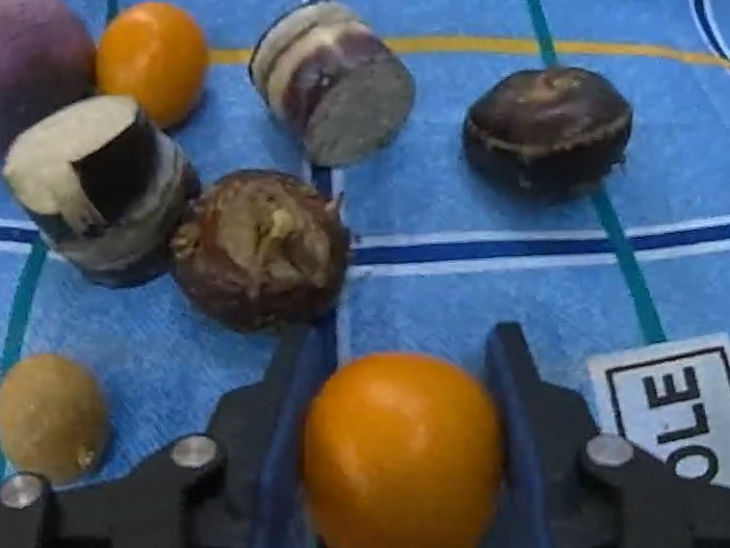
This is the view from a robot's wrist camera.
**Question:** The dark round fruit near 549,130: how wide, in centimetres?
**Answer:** 4.3 cm, roughly.

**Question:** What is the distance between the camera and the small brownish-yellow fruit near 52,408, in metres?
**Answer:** Maybe 0.094 m.

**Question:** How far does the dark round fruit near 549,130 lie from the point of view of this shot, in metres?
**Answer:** Somewhere near 0.144 m.

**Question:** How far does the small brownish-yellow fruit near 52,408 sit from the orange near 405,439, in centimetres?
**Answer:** Estimated: 6.9 cm.

